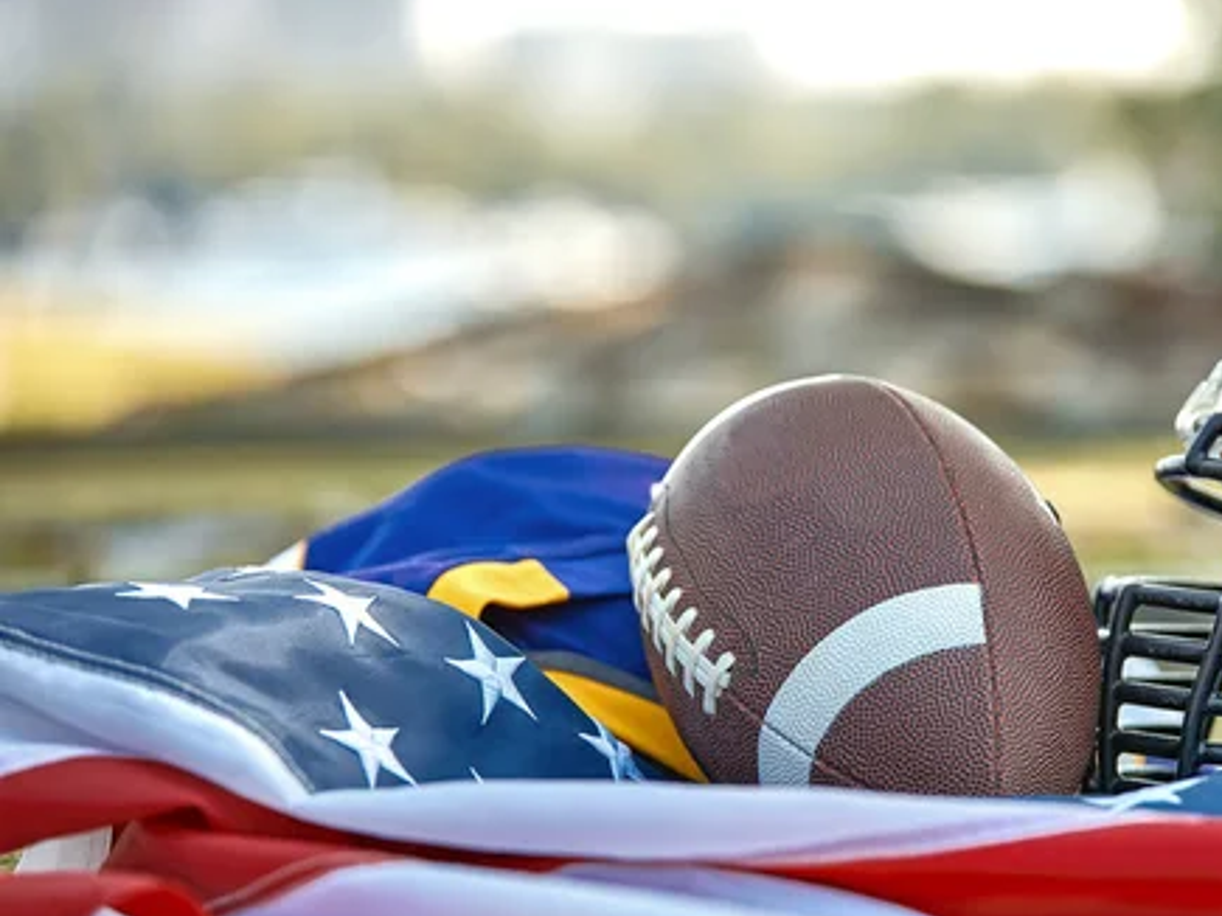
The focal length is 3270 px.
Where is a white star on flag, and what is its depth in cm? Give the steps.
Pixel: (175, 594)
Edge pixels: (119, 594), (237, 597)
Size in the image = √((237 − 119)² + (597 − 594)²) = 118 px
Actual size ≈ 4.8 cm
Depth = focal length × actual size / size in the image = 3270 × 4.8 / 118 = 133.0 cm
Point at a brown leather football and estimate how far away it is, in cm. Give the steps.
Pixel: (866, 602)
Edge pixels: (658, 490), (1091, 731)
Size in the image = √((1091 − 658)² + (731 − 490)²) = 496 px
Actual size ≈ 20.4 cm
Depth = focal length × actual size / size in the image = 3270 × 20.4 / 496 = 134.5 cm
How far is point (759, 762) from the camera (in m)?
1.339
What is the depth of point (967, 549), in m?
1.344
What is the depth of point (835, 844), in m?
1.223
